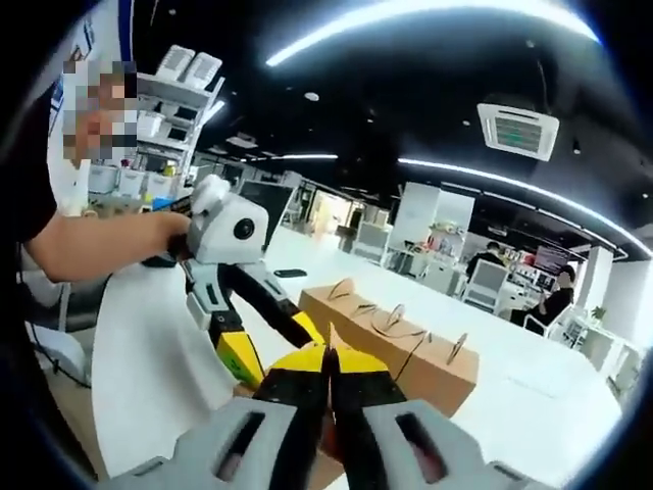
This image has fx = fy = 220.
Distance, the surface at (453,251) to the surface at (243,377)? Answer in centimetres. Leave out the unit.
392
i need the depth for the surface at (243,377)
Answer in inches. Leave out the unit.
5
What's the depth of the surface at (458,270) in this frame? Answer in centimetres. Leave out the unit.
270
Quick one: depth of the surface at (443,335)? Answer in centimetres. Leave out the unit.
47
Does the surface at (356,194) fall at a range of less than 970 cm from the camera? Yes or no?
yes
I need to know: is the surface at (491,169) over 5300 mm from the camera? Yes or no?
no
